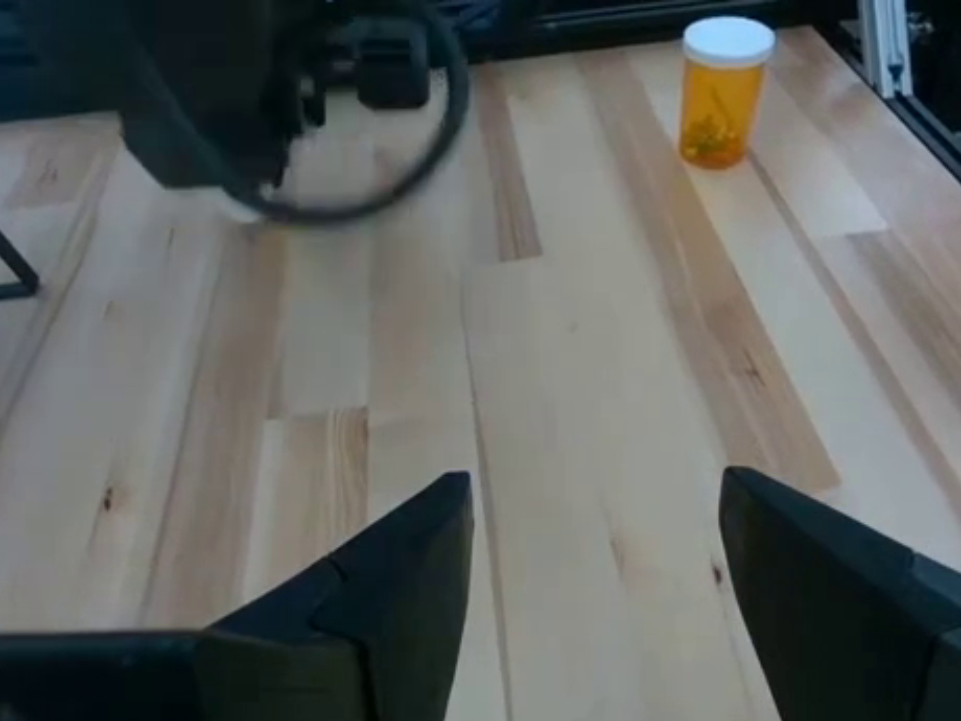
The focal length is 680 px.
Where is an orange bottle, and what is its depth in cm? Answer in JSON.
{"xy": [728, 42], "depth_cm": 34.2}
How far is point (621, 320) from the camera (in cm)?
31.0
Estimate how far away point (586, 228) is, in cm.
35.5
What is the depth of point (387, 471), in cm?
26.4
